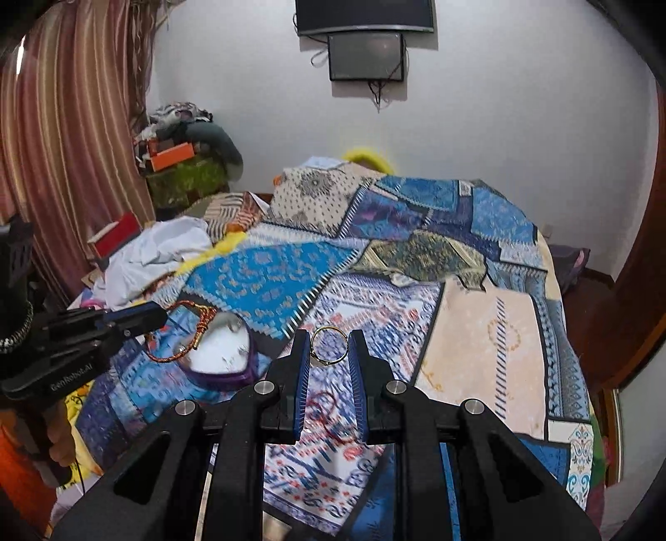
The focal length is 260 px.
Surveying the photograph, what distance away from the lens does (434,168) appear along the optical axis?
127.5 centimetres

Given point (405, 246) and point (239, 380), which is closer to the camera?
point (239, 380)

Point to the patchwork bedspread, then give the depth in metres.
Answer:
[491,333], 0.275 metres

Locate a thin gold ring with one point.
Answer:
(329, 345)

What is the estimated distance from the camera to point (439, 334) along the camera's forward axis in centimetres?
26.2

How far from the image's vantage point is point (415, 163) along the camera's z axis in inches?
51.25

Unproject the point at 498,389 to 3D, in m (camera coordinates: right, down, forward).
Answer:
(0.185, 0.121, 0.208)

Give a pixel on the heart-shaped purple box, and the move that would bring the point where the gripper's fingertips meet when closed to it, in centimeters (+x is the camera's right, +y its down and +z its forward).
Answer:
(220, 358), offset (-12.1, 5.9, 14.0)

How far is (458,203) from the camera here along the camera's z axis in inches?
26.14

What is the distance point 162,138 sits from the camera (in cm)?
121.2

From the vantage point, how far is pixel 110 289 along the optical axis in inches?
24.72

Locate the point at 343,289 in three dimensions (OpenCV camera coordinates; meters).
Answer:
(0.027, 0.019, 0.368)

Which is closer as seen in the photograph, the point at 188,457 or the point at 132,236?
the point at 188,457

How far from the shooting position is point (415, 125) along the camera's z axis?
1.157m

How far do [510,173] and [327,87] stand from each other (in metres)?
1.145

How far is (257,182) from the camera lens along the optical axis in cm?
172.6

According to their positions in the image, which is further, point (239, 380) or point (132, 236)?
point (132, 236)

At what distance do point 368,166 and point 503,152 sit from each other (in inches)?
31.71

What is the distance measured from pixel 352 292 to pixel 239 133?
164.7 cm

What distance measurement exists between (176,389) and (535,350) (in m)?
0.446
